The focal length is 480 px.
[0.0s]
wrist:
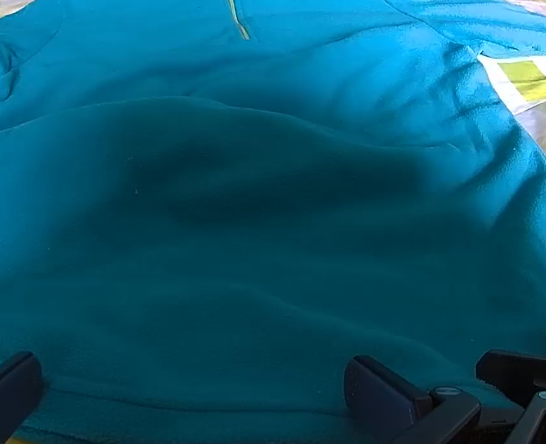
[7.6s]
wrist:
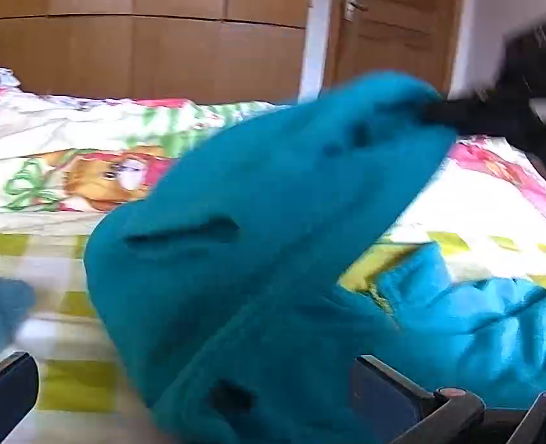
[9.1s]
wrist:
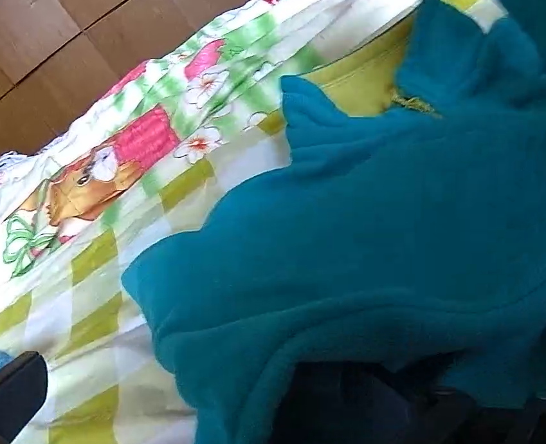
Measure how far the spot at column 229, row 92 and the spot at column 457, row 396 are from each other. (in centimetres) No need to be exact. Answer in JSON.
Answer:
{"value_cm": 46}
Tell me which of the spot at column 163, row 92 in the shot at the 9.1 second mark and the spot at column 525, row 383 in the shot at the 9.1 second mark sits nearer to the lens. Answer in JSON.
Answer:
{"value": "spot at column 525, row 383 in the shot at the 9.1 second mark"}
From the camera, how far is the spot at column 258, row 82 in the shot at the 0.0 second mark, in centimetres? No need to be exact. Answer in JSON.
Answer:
{"value_cm": 35}
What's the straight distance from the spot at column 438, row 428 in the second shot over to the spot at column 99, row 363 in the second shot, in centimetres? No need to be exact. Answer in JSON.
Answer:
{"value_cm": 31}
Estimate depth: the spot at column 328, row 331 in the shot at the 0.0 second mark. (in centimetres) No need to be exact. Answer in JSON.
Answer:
{"value_cm": 19}
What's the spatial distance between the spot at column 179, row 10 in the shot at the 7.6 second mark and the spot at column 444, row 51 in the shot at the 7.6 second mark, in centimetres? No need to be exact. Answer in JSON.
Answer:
{"value_cm": 181}
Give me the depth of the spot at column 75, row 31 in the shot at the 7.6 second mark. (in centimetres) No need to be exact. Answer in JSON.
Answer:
{"value_cm": 199}
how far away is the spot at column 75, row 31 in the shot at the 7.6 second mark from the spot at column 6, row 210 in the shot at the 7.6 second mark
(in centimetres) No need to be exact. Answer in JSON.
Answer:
{"value_cm": 179}
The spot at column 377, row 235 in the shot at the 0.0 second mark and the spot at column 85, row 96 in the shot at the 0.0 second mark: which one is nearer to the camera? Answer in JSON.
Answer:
{"value": "spot at column 377, row 235 in the shot at the 0.0 second mark"}
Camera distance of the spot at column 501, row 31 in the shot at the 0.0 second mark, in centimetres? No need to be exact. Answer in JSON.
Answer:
{"value_cm": 42}
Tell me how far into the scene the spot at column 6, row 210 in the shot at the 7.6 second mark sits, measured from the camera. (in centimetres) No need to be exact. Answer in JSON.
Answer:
{"value_cm": 54}
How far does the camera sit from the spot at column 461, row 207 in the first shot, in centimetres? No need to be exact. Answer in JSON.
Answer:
{"value_cm": 28}
